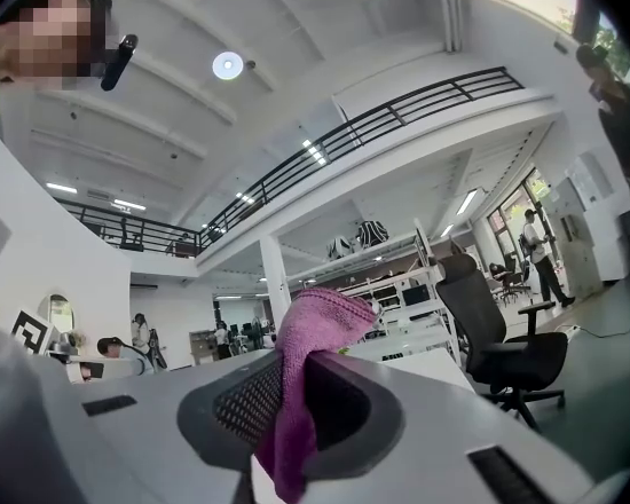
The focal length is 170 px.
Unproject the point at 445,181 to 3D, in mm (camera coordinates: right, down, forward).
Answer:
(2373, -1297, 2690)

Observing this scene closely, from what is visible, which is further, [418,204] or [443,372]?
[418,204]

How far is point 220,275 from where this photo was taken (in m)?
4.38

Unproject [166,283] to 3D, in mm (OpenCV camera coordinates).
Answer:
(-3900, 788, 3556)

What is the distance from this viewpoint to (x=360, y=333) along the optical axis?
111 millimetres

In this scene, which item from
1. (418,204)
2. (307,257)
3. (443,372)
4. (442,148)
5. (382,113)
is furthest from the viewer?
(307,257)

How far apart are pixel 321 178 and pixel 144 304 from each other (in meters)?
4.77

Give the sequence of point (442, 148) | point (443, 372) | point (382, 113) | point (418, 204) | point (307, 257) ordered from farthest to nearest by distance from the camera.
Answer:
1. point (307, 257)
2. point (418, 204)
3. point (382, 113)
4. point (442, 148)
5. point (443, 372)

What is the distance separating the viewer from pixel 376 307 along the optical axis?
2.02 m

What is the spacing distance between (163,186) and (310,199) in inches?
215.55

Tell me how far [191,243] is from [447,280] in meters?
4.94

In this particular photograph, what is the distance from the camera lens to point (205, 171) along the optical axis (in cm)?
428.1

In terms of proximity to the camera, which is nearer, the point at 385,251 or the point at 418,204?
the point at 385,251

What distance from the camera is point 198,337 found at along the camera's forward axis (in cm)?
375.8

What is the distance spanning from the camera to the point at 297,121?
338.7 cm

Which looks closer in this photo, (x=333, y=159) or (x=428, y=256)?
(x=428, y=256)

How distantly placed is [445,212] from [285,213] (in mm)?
3757

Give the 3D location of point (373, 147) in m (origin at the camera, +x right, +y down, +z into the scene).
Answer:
(0.767, -1.337, 2.006)

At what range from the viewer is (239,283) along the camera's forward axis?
16.884 feet

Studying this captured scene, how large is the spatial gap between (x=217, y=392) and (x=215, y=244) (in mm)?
3864

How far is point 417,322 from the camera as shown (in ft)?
7.42

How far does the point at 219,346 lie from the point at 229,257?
2953 millimetres

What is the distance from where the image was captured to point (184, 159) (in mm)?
3951
